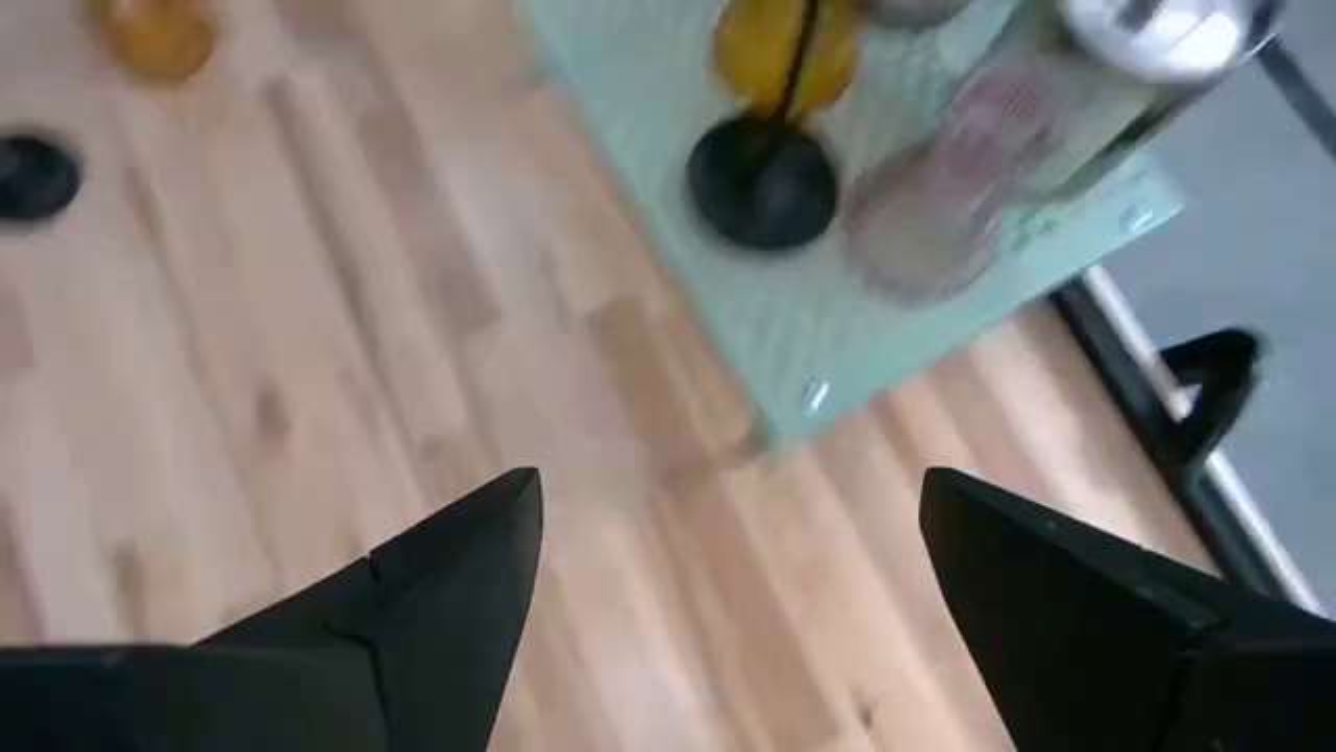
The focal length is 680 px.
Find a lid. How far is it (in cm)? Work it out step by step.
Pixel: (1172, 40)
Opposite edges: (1082, 41), (1261, 41)
Apparent span = 1261 - 1082 = 179 px
Real span ≈ 5.8 cm
Depth = focal length * real span / apparent span = 680 * 5.8 / 179 = 22.0 cm
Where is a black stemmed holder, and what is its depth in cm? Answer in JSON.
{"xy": [762, 180], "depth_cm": 29.2}
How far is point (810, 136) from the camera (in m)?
0.307
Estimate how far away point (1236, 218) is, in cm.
140.4
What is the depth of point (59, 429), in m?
0.414
